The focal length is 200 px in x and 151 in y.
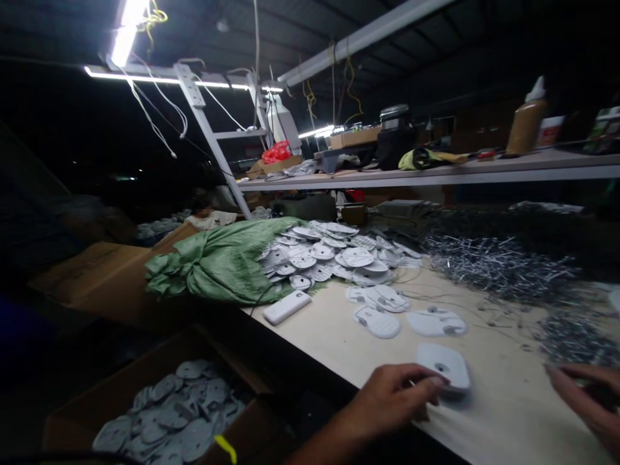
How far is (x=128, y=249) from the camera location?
0.992 meters

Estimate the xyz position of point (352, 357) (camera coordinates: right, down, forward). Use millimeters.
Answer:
(92, 360, 449)

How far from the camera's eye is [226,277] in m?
0.691

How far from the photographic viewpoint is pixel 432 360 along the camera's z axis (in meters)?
0.399

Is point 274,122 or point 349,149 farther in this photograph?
point 274,122

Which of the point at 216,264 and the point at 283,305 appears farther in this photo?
the point at 216,264

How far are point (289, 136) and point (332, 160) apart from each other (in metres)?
0.633

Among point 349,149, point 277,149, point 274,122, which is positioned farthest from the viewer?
point 274,122

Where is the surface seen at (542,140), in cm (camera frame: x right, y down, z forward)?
(54.2, -28.5, 50.0)

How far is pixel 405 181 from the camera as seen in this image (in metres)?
0.548

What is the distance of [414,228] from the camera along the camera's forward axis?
1049 millimetres

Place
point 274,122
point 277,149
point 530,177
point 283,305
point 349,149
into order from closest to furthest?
point 530,177
point 283,305
point 349,149
point 277,149
point 274,122

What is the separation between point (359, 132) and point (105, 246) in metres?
1.404

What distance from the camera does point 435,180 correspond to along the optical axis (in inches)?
20.07

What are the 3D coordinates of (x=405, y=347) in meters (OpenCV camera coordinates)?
(0.205, 0.329, 0.448)

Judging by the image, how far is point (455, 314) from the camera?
1.727 feet

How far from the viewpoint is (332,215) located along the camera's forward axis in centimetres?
131.7

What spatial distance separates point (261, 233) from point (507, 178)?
2.365 feet

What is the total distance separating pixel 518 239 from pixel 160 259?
1.133 m

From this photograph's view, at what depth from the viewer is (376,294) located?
625mm

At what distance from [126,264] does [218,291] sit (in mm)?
530

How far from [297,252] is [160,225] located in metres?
3.332

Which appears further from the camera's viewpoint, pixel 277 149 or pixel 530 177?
pixel 277 149
